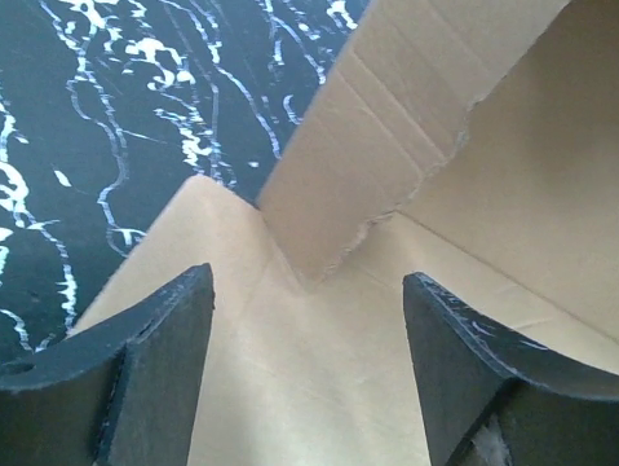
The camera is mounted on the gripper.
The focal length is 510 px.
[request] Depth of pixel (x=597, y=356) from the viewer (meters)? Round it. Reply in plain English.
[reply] Pixel (x=597, y=356) has a depth from the camera of 0.33 m.
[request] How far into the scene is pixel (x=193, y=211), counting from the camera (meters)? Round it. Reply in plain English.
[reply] The estimated depth of pixel (x=193, y=211) from the camera is 0.25 m.
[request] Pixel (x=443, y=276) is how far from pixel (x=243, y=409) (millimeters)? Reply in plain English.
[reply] The direct distance between pixel (x=243, y=409) and pixel (x=443, y=276) works out to 153 mm.
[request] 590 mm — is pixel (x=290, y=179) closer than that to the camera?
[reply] yep
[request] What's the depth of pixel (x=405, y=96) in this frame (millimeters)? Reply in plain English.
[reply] The estimated depth of pixel (x=405, y=96) from the camera is 186 mm.
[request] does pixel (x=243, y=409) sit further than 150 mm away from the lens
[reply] yep
